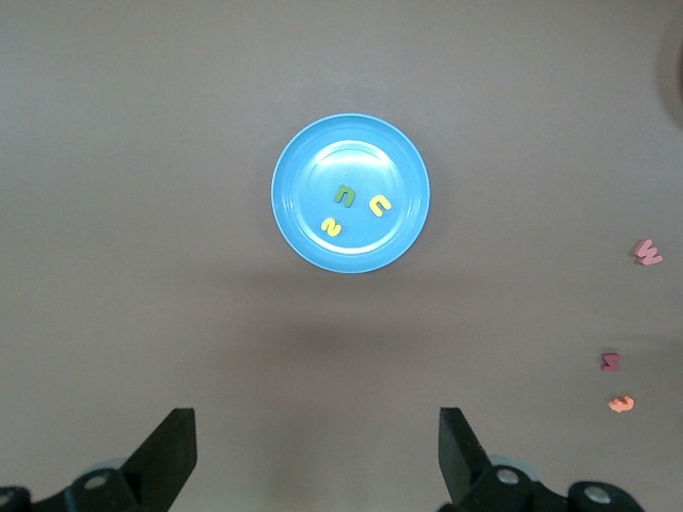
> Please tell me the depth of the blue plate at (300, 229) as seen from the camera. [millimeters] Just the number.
535
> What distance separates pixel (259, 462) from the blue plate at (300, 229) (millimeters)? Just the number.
356
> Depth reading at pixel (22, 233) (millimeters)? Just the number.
555
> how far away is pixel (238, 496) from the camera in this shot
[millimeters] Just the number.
625
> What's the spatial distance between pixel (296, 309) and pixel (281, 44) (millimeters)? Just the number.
340
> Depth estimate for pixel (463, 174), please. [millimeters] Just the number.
531
